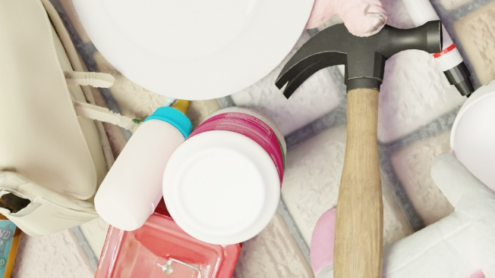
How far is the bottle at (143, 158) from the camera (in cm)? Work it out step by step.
Edge pixels: (186, 100), (110, 225)
Real size ≈ 13.2 cm
Size in the image = √((186 - 110)² + (225 - 100)²) = 146 px
Focal length ≈ 700 px
Distance = focal length × real size / size in the image = 700 × 13.2 / 146 = 63.3 cm
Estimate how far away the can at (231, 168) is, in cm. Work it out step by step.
Edge pixels: (223, 109), (223, 246)
Real size ≈ 11.6 cm
Size in the image = 246 - 109 = 137 px
Distance = focal length × real size / size in the image = 700 × 11.6 / 137 = 59.3 cm
